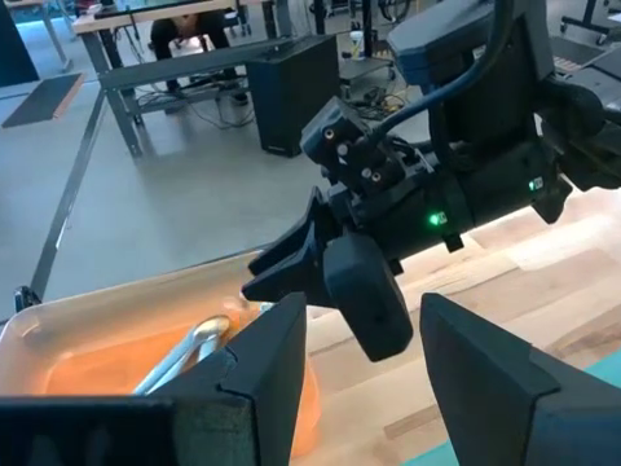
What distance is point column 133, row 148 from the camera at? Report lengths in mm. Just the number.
2804
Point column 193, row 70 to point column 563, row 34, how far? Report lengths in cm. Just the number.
344.9
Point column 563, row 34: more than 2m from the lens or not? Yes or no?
Yes.
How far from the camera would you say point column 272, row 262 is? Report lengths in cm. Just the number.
30.8
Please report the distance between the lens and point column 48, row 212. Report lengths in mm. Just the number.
2373
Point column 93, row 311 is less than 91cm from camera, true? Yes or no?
Yes.
